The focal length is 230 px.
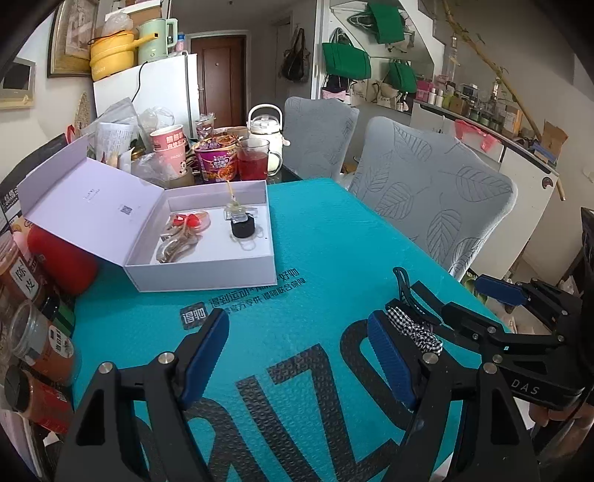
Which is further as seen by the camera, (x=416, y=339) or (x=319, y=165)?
(x=319, y=165)

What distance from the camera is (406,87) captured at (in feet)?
5.536

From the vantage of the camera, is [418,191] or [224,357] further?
[418,191]

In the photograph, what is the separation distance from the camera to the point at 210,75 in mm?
2686

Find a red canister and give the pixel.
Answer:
[59,256]

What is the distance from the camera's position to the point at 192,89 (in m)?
0.773

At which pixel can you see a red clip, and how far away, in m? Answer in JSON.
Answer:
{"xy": [188, 221], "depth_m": 0.372}

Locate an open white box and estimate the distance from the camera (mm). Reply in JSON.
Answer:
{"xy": [208, 273], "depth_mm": 288}

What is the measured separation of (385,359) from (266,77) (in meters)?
3.559

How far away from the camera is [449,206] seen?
43.8 centimetres

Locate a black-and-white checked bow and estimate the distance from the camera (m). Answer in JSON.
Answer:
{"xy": [418, 328], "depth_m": 0.247}

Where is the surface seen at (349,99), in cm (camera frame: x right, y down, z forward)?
(48.5, -136.4, 167.5)

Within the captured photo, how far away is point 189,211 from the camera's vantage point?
44.5 centimetres

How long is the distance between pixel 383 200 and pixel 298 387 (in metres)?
0.505

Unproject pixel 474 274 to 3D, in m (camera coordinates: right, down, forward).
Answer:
(1.297, 0.170, 1.277)

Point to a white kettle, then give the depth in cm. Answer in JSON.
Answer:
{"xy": [266, 128], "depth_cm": 53.9}

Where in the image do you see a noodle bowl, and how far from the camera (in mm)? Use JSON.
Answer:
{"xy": [217, 161], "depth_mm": 529}

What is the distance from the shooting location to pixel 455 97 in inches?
38.99

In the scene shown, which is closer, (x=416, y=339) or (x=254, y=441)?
(x=254, y=441)

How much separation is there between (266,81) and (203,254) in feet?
10.861

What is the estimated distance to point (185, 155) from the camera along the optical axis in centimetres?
49.6

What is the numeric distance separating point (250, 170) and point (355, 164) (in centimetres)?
180.1

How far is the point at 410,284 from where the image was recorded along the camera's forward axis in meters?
0.328
